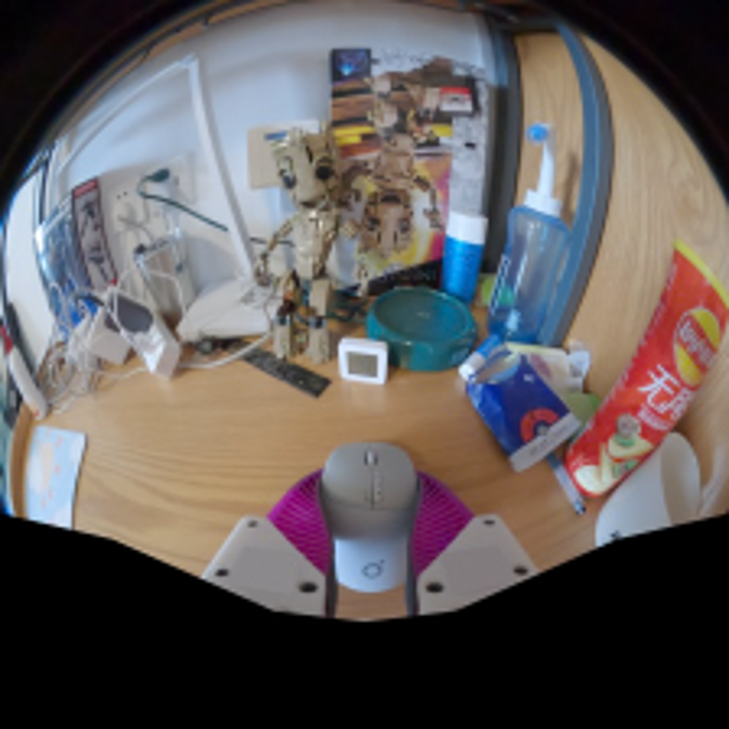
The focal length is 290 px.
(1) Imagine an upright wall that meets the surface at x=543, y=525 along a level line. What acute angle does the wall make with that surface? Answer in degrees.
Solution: ~90°
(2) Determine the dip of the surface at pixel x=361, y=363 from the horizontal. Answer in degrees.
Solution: ~89°
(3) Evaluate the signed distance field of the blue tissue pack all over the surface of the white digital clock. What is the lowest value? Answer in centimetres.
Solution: ~7.2 cm
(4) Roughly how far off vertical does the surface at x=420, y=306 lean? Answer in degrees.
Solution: ~83°
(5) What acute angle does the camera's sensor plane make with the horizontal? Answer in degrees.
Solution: ~46°
